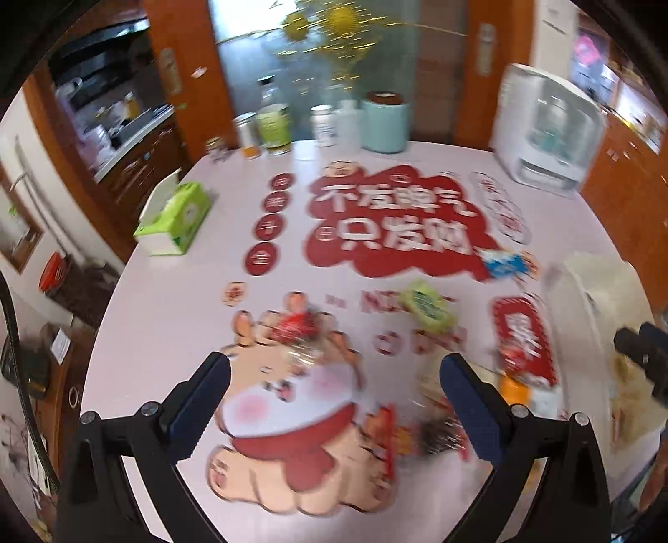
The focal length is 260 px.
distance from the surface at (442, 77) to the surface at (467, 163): 9 inches
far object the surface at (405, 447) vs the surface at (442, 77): the surface at (442, 77)
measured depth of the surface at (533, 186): 18 inches
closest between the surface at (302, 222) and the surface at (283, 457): the surface at (283, 457)
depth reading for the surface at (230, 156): 23 inches
